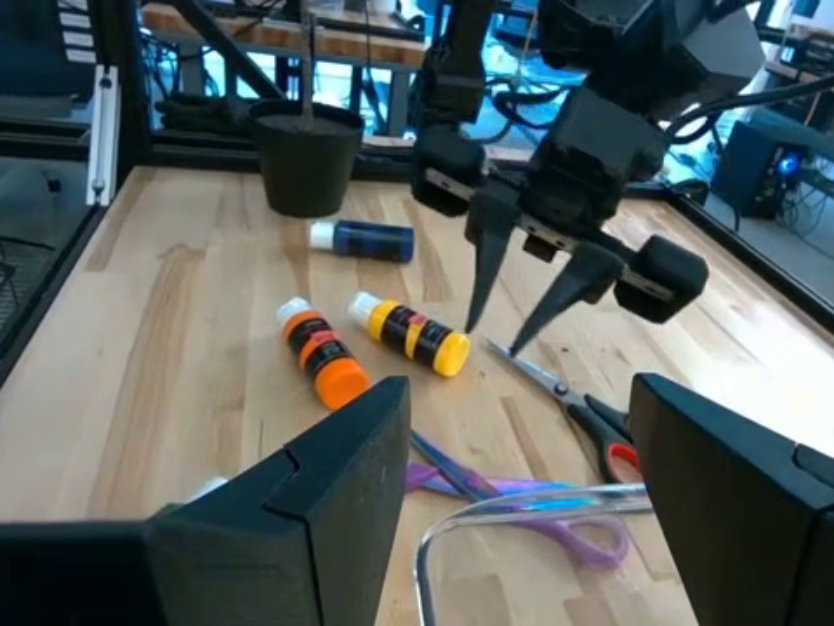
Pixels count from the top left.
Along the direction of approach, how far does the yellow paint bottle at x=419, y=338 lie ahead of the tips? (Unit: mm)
295
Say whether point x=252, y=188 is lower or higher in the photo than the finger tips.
Higher
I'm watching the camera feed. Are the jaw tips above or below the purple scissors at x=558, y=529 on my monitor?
Above
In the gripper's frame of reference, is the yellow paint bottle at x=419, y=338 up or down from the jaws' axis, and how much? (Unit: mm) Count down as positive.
114
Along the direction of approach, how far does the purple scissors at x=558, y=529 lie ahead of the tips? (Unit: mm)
168
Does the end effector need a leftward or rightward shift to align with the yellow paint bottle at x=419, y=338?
left
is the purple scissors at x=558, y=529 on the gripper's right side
Yep
